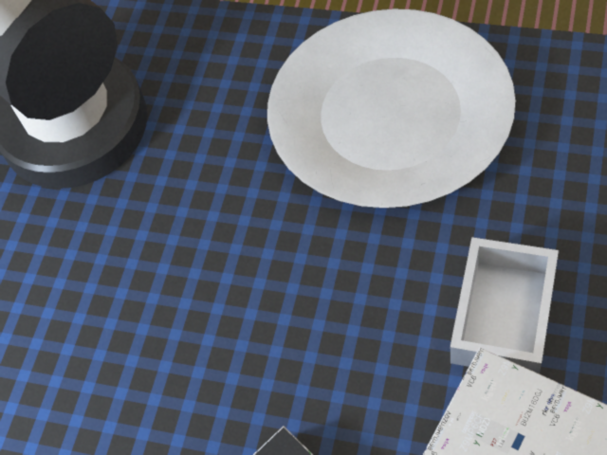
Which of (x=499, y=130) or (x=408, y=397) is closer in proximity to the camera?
(x=408, y=397)

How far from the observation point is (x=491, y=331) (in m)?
0.811

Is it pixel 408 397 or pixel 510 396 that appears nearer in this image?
pixel 510 396

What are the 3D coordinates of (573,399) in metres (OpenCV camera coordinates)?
(0.187, 0.119, 0.712)

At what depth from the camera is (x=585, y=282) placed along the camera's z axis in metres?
0.826

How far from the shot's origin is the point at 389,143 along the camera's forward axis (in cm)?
91.4

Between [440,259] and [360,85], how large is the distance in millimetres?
195

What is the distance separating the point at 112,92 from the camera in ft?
3.102

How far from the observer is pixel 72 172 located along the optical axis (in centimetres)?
91.5

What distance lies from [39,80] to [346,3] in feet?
4.330

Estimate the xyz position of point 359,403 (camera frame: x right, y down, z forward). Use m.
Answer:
(0.044, 0.137, 0.798)

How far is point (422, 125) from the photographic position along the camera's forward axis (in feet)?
3.017

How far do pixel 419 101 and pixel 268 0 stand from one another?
1.225m

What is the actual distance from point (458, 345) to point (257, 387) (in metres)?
0.163

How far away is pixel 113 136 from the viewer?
91.9 cm

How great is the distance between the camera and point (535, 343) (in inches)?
30.36

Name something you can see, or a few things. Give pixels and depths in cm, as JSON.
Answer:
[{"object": "plate", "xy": [391, 108], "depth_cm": 93.4}]

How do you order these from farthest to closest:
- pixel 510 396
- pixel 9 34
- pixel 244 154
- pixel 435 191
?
pixel 244 154 > pixel 435 191 > pixel 9 34 > pixel 510 396
